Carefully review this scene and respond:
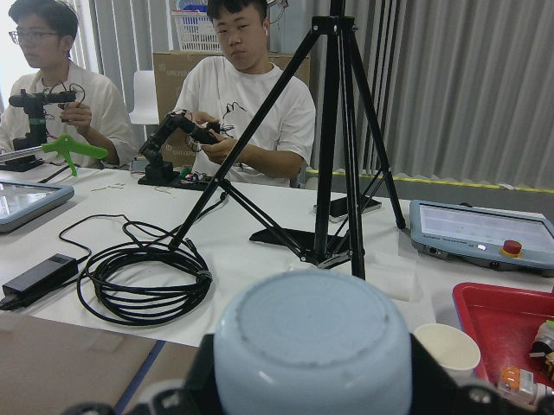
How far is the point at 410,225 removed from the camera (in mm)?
854

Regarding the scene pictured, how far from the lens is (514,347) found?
55.2 centimetres

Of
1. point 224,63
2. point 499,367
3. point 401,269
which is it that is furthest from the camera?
point 224,63

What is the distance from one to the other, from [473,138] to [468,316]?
9.461 ft

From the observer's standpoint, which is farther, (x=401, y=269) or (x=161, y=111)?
(x=161, y=111)

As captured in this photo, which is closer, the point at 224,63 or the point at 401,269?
the point at 401,269

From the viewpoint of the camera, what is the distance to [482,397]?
0.104 metres

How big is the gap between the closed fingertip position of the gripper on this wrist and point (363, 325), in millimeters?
52

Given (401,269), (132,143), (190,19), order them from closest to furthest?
1. (401,269)
2. (132,143)
3. (190,19)

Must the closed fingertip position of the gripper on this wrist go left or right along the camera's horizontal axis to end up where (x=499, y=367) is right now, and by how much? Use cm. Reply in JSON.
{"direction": "right", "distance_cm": 27.3}

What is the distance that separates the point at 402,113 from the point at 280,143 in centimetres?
197.4

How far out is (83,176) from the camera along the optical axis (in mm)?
1132

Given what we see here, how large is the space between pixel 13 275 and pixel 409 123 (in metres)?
2.967

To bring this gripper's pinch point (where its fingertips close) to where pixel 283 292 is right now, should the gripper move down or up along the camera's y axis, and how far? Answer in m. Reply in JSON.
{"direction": "up", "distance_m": 0.030}

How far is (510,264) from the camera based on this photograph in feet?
2.355

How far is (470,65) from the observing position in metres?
2.901

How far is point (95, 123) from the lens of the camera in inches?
59.55

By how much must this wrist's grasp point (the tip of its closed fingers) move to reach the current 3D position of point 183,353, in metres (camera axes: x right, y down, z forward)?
(-0.116, 0.102, 0.279)

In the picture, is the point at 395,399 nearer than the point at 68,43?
Yes

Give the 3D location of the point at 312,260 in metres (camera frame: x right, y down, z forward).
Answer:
(0.058, 0.091, 0.686)

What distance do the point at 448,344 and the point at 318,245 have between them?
0.273 m

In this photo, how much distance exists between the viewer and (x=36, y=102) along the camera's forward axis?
112.8cm

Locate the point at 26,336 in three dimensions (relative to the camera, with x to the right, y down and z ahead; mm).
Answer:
(-287, 147, 455)

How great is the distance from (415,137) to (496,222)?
8.119ft

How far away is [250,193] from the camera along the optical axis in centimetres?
105.9

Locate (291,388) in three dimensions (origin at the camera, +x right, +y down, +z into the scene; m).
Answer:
(0.003, 0.045, 0.101)

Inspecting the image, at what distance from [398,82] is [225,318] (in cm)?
321.2
